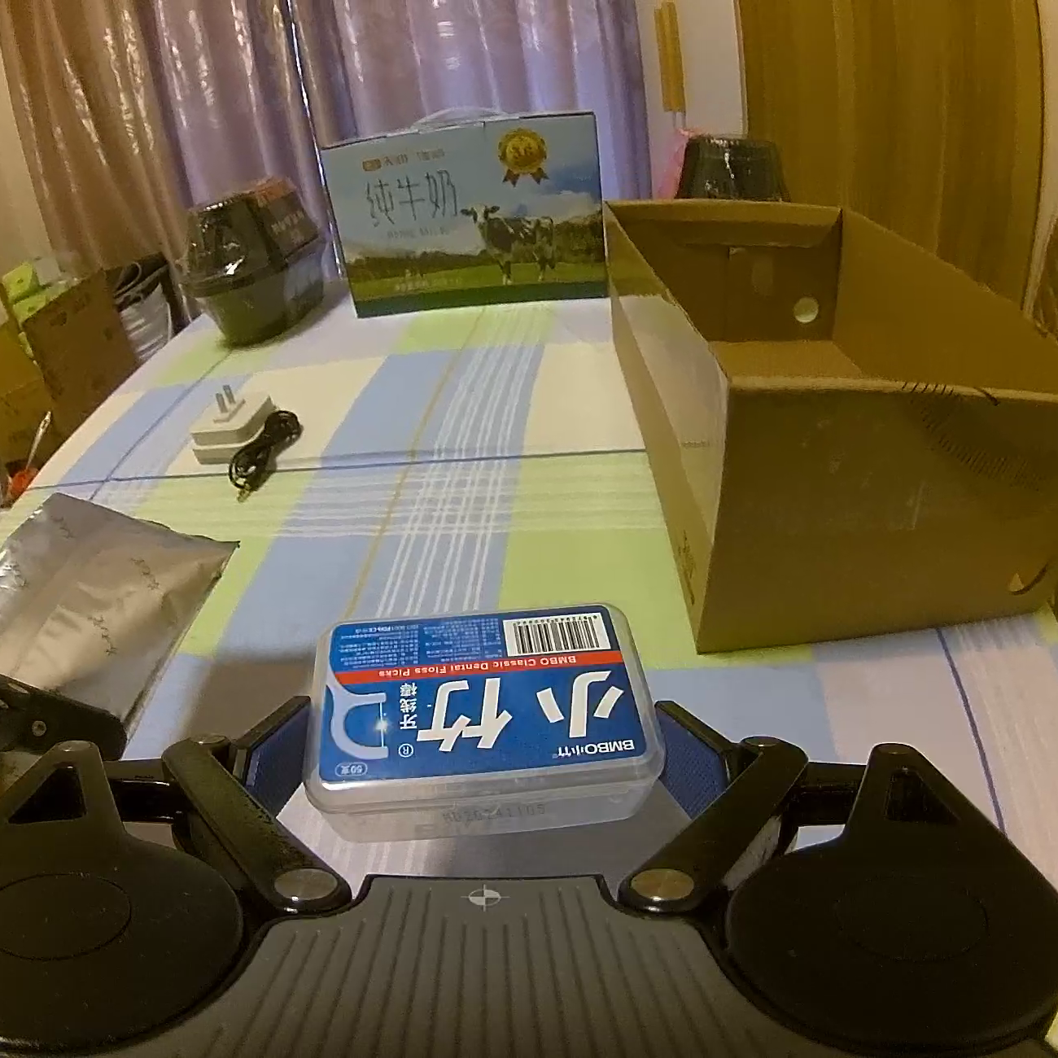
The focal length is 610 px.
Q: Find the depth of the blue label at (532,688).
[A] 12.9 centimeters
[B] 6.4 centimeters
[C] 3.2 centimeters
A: A
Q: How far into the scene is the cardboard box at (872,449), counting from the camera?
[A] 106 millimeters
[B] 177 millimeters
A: B
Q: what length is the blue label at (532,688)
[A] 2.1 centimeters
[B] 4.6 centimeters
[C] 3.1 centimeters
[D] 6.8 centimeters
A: D
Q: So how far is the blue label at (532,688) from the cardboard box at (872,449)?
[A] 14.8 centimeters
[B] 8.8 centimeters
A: A
